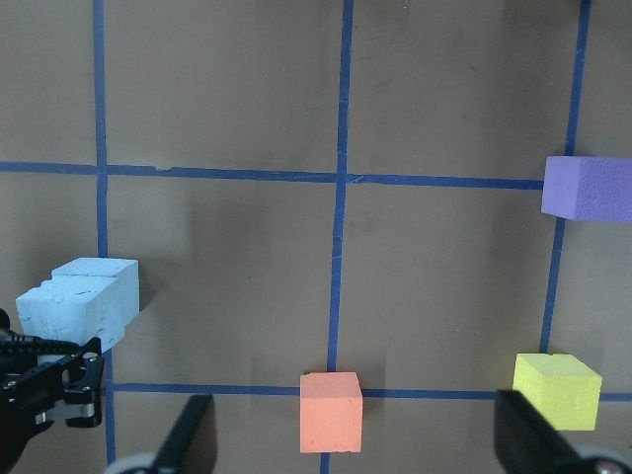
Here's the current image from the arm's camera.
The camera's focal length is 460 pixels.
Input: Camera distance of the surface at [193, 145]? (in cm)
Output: Somewhere near 46.7 cm.
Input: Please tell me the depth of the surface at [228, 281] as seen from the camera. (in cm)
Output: 49.2 cm, roughly.
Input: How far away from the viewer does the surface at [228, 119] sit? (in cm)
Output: The surface at [228, 119] sits about 46.3 cm away.
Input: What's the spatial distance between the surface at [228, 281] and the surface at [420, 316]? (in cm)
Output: 21.2 cm
